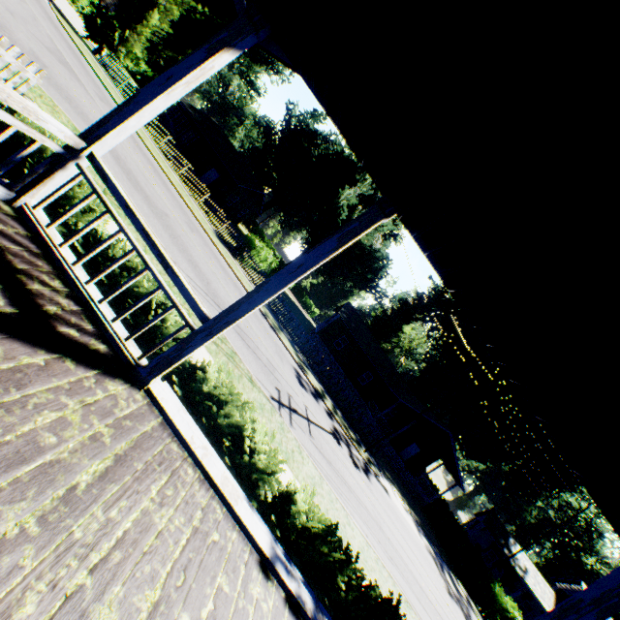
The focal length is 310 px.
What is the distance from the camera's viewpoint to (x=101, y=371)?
3127 mm

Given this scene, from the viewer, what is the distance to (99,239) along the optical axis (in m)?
5.93

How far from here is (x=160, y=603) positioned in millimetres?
2260

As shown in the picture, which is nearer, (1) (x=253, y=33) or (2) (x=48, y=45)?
(1) (x=253, y=33)

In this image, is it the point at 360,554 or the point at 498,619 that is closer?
the point at 360,554

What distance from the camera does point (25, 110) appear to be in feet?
9.08

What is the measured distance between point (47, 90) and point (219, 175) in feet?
86.7

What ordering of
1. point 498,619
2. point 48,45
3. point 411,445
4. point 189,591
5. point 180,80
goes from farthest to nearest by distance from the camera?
point 411,445 > point 498,619 > point 48,45 > point 180,80 > point 189,591

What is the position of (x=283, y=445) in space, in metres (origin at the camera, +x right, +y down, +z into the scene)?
(-0.75, 3.80, 8.72)

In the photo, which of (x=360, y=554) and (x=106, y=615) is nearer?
(x=106, y=615)

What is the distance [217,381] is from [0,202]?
4.12 metres

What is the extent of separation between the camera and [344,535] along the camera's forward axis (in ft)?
28.3

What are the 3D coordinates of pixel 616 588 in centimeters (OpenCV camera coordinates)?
(339, 308, 343)

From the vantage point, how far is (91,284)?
3574mm

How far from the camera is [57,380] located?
2631 mm

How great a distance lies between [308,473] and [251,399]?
282 cm

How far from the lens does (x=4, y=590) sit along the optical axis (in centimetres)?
161

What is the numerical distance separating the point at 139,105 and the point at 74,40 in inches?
959

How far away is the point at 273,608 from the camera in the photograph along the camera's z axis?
10.6ft

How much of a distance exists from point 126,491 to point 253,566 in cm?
174

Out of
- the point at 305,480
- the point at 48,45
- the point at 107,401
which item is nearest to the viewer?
the point at 107,401

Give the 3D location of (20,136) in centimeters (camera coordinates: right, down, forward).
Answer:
(-514, -309, 551)

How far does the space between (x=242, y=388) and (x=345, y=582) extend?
15.7 ft
